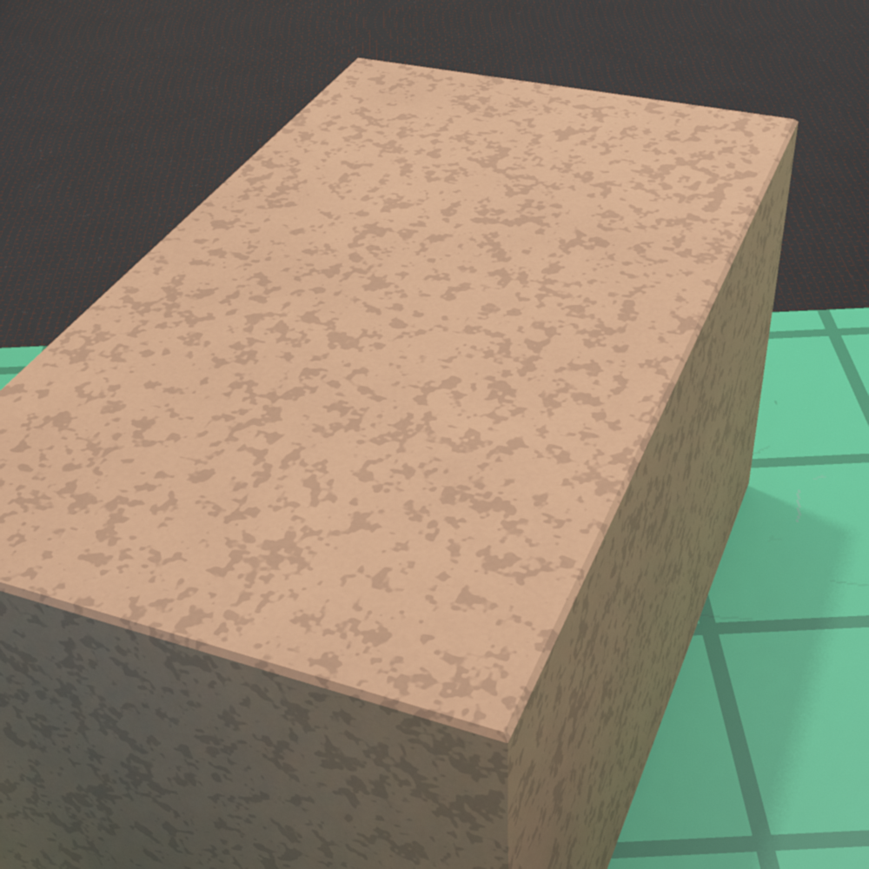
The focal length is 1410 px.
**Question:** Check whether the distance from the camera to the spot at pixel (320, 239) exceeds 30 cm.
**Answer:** No

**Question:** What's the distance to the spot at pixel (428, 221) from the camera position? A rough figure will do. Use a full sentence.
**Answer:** The camera is separated from the spot at pixel (428, 221) by 26 cm.

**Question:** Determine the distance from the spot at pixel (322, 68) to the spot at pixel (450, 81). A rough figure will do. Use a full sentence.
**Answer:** As the crow flies, the spot at pixel (322, 68) to the spot at pixel (450, 81) is 196 cm.

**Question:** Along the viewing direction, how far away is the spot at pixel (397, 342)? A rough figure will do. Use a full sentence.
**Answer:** By my estimate, the spot at pixel (397, 342) is 23 cm from the camera.

